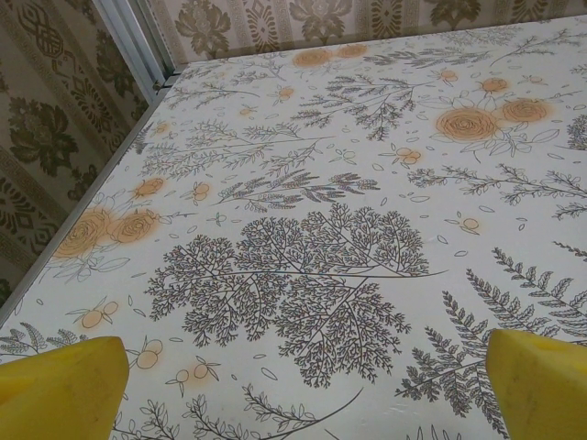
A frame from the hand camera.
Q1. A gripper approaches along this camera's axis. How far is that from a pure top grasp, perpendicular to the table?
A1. 43 deg.

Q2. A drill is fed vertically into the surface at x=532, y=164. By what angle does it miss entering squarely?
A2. 0 deg.

